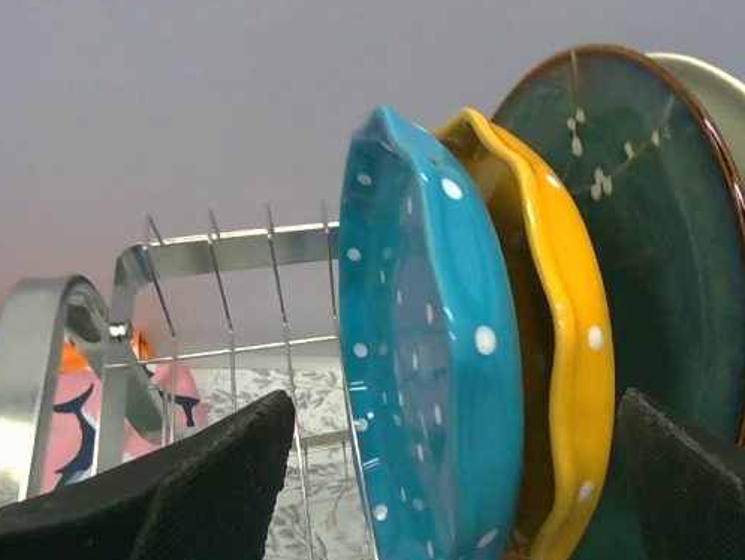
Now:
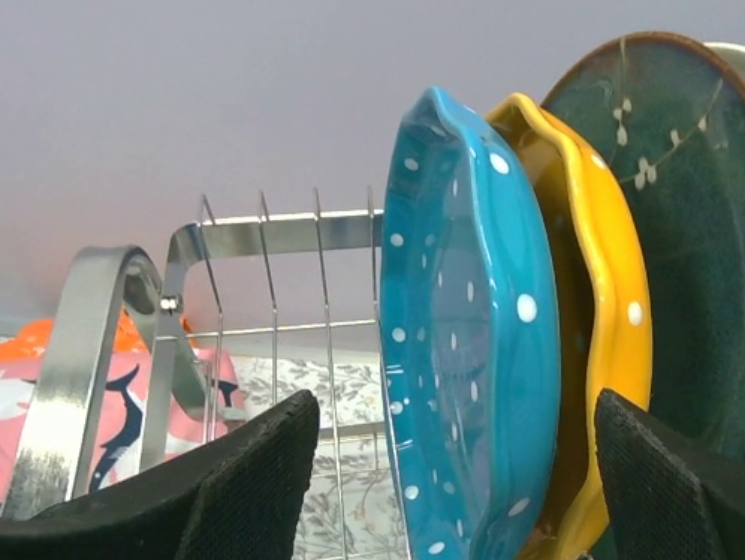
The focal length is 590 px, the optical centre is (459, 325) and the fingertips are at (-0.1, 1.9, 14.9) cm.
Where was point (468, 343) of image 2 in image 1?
[430, 362]
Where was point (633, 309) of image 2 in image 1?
[593, 333]
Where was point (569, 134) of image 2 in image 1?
[522, 151]
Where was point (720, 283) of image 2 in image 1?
[678, 298]
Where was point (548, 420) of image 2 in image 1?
[513, 443]
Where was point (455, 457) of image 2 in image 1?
[423, 474]
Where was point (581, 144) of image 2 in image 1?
[534, 162]
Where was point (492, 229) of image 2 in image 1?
[447, 258]
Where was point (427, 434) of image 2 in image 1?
[393, 451]
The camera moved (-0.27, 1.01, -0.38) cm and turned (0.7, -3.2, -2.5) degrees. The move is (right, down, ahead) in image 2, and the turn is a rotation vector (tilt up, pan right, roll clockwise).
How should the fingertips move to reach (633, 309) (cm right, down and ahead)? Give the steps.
In image 1: (593, 333)
Lens distortion: small
With the camera's turn undone = (593, 333) rotated by (-0.7, 3.2, 2.5) degrees = (628, 347)
Disparity in y = 347 - 309 = 38 px
Pixels from centre = 347 - 325 = 22 px
Depth = (focal length * move down - pixels from centre * move ahead) / disparity = (590 * 1.01 - 22 * (-0.38)) / 38 = (595.9 - (-8.36)) / 38 = 604.26 / 38 = 15.9 cm
Right of the camera = (x - centre x) * depth / focal length = (633 - 459) * 15.9 / 590 = 4.7 cm
Down from the camera = (y - centre y) * depth / focal length = (309 - 325) * 15.9 / 590 = -0.4 cm
From the fingertips = (right, down, depth) - fingertips = (4.7, -0.4, 15.9) - (-0.1, 1.9, 14.9) = (4.8, -2.3, 1.0) cm
Between the fingers? no
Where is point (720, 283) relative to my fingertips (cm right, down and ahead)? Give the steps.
In image 1: (678, 298)
Lens distortion: small
With the camera's turn undone = (678, 298) rotated by (-0.7, 3.2, 2.5) degrees = (717, 315)
Disparity in y = 315 - 283 = 32 px
Pixels from centre = 315 - 325 = -10 px
Depth = (focal length * move down - pixels from centre * move ahead) / disparity = (590 * 1.01 - (-10) * (-0.38)) / 32 = (595.9 - 3.8) / 32 = 592.1 / 32 = 18.5 cm
Right of the camera = (x - centre x) * depth / focal length = (720 - 459) * 18.5 / 590 = 8.2 cm
Down from the camera = (y - centre y) * depth / focal length = (283 - 325) * 18.5 / 590 = -1.3 cm
From the fingertips = (right, down, depth) - fingertips = (8.2, -1.3, 18.5) - (-0.1, 1.9, 14.9) = (8.3, -3.2, 3.6) cm
Between the fingers? no
